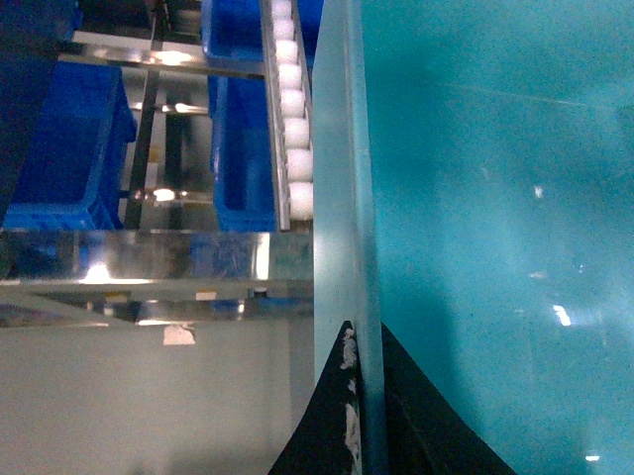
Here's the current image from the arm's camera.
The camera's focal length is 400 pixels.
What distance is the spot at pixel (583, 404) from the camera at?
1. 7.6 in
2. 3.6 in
1.
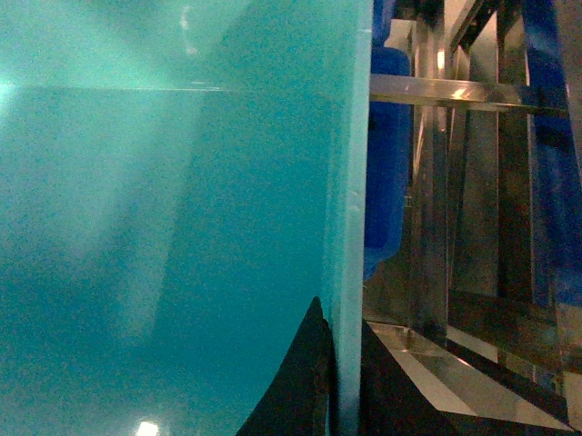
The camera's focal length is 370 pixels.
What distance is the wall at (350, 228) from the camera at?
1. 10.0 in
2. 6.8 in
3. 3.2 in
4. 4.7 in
3.
